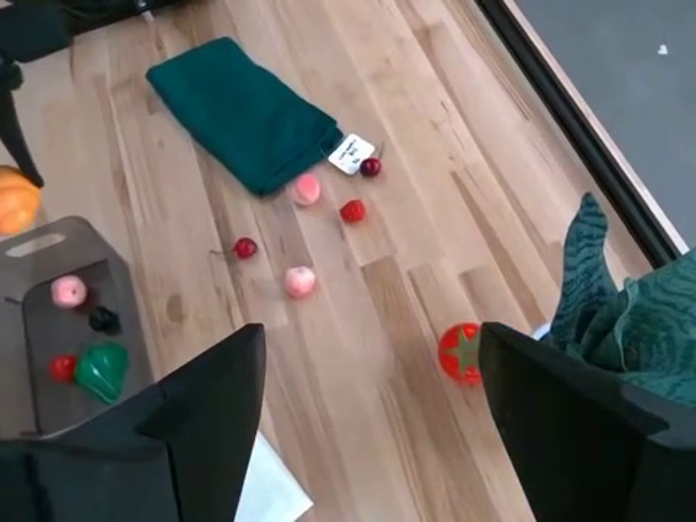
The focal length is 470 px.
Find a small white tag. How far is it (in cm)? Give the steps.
Pixel: (355, 150)
Edges: (339, 168), (363, 140)
Size in the image = sqrt((363 - 339)**2 + (168 - 140)**2) = 37 px
True size ~ 4.5 cm
Depth = focal length * true size / size in the image = 470 * 4.5 / 37 = 57.2 cm
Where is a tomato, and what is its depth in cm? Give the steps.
Pixel: (461, 335)
Edges: (458, 324), (460, 382)
Size in the image = sqrt((460 - 458)**2 + (382 - 324)**2) = 58 px
True size ~ 5.1 cm
Depth = focal length * true size / size in the image = 470 * 5.1 / 58 = 41.3 cm
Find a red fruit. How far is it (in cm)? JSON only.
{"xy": [351, 210], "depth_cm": 50.4}
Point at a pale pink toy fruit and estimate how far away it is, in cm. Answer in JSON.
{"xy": [68, 287], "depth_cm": 48.1}
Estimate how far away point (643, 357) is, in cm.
30.6
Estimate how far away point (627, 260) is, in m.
0.48
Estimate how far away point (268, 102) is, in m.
0.57
